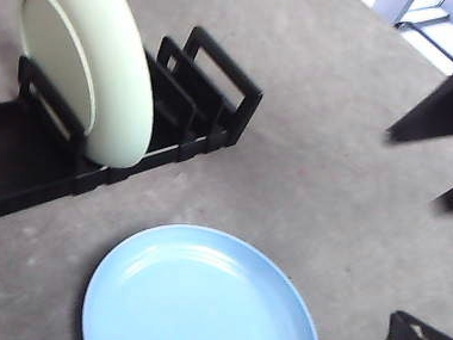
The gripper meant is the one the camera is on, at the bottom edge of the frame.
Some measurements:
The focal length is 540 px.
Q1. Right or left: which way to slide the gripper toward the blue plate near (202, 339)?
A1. Right

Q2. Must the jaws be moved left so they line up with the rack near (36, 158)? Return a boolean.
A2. True

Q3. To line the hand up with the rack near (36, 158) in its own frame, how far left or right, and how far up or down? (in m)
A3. 0.144 m to the left and 0.069 m down

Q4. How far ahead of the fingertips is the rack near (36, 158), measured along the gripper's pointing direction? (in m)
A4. About 0.386 m

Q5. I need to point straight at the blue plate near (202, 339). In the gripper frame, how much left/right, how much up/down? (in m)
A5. 0.011 m to the right and 0.195 m down

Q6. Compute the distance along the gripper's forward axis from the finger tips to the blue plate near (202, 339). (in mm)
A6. About 278 mm

